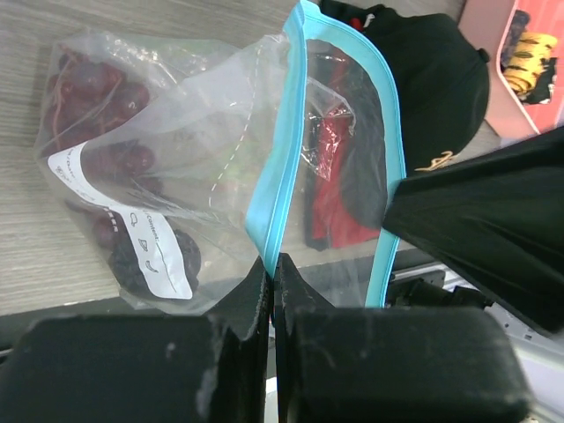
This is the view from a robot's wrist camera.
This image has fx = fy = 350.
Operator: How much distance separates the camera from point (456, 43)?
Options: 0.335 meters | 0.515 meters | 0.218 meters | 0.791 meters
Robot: 0.335 meters
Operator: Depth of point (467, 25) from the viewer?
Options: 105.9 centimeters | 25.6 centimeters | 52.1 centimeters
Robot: 52.1 centimeters
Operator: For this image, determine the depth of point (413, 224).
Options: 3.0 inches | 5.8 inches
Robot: 5.8 inches
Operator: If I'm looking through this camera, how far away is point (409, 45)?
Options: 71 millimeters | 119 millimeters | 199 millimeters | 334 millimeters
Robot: 334 millimeters
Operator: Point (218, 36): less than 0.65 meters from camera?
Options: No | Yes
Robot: Yes
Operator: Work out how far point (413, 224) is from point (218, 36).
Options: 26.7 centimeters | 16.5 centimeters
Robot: 26.7 centimeters
